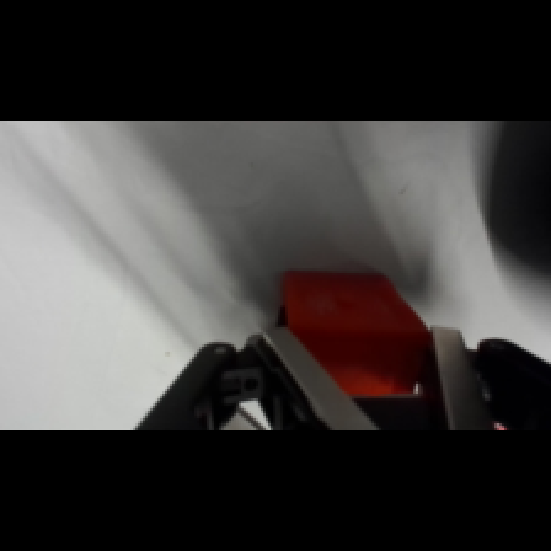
What's the depth of the surface at x=180, y=308 in this frame?
A: 108 mm B: 259 mm C: 400 mm D: 168 mm

D

What's the z-distance of the red cube near x=350, y=325 from the camera?
A: 17 mm B: 115 mm C: 32 mm D: 61 mm

B

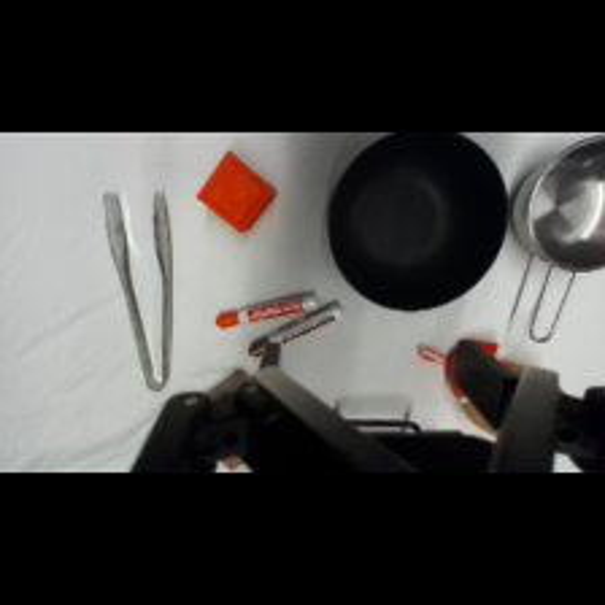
What's the depth of the cube near x=236, y=190 in this frame?
A: 104 mm B: 59 mm C: 182 mm D: 320 mm

D

What's the z-distance of the bowl near x=417, y=220 from the camera?
A: 1046 mm B: 378 mm C: 628 mm

B

